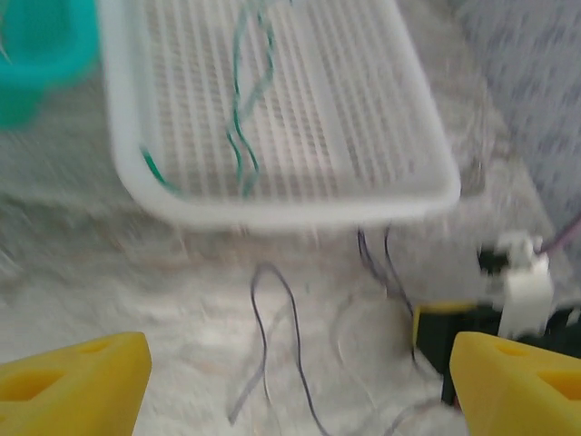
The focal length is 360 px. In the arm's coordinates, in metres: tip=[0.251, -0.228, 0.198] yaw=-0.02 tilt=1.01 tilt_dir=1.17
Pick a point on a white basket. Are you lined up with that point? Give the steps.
White basket: at (346, 132)
Where the gripper would land, going straight down: (161, 376)
Error right in the picture ~ 0.144 m
Error up in the picture ~ 0.237 m
Picture right, in the arm's axes = (cos(yaw), sin(yaw)) = (cos(-0.02), sin(-0.02)) = (1.000, -0.020)
Picture up, in the arm's axes = (-sin(yaw), cos(yaw)) = (0.020, 1.000)
Move = error right * picture right + error up * picture up = 0.144 * (1.000, -0.020) + 0.237 * (0.020, 1.000) = (0.149, 0.234) m
Goal = tip + move = (0.251, -0.228) + (0.149, 0.234) = (0.400, 0.006) m
Distance to move = sqrt(0.149**2 + 0.234**2) = 0.277 m
Lined up (within 0.02 m)? 0.277 >= 0.02, so no
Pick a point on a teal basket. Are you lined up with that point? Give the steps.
Teal basket: at (49, 35)
Where the gripper would land, going straight down: (161, 376)
Error right in the picture ~ -0.107 m
Error up in the picture ~ 0.180 m
Picture right, in the arm's axes = (cos(yaw), sin(yaw)) = (cos(-0.02), sin(-0.02)) = (1.000, -0.020)
Picture up, in the arm's axes = (-sin(yaw), cos(yaw)) = (0.020, 1.000)
Move = error right * picture right + error up * picture up = -0.107 * (1.000, -0.020) + 0.180 * (0.020, 1.000) = (-0.103, 0.182) m
Goal = tip + move = (0.251, -0.228) + (-0.103, 0.182) = (0.148, -0.046) m
Distance to move = sqrt((-0.103)**2 + 0.182**2) = 0.209 m
Lined up (within 0.02 m)? 0.209 >= 0.02, so no
